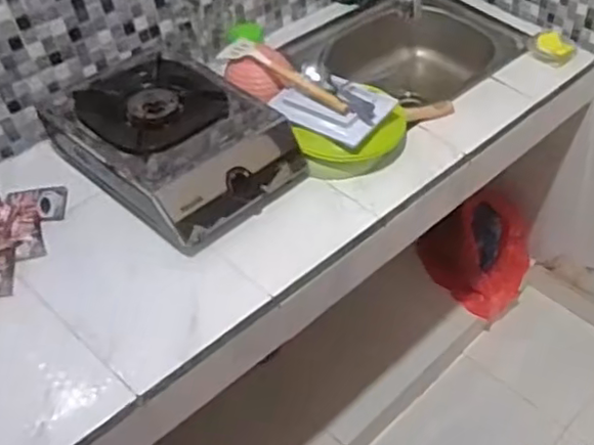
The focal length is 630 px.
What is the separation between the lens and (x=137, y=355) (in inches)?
37.92

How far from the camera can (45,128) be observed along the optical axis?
1.26 m

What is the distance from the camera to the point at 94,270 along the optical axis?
3.533ft

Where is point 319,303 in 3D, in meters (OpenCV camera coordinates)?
(0.040, 0.139, 1.077)

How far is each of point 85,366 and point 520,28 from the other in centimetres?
119.1

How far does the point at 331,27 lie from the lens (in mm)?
1562

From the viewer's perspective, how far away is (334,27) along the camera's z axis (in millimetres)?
1552

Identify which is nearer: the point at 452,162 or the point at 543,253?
the point at 452,162

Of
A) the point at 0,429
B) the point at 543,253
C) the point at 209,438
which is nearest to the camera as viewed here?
the point at 0,429

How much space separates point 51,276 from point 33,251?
55 mm

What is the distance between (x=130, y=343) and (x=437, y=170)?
2.008 ft

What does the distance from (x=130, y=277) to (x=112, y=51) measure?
18.26 inches

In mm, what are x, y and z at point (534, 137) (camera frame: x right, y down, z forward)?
(542, -195, 1414)

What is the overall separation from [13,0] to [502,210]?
1.24m

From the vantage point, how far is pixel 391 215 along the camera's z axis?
1110mm

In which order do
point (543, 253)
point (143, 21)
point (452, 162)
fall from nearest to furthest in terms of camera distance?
point (452, 162) → point (143, 21) → point (543, 253)

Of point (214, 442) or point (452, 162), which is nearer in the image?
point (452, 162)

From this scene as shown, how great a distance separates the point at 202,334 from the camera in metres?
0.97

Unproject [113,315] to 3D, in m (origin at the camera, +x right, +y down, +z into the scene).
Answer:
(-0.270, 0.147, 1.022)

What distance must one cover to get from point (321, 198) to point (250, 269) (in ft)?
0.62

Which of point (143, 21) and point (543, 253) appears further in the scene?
point (543, 253)

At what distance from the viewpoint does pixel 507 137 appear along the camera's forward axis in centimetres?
129.0

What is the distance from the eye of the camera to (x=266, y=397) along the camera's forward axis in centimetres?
159.5
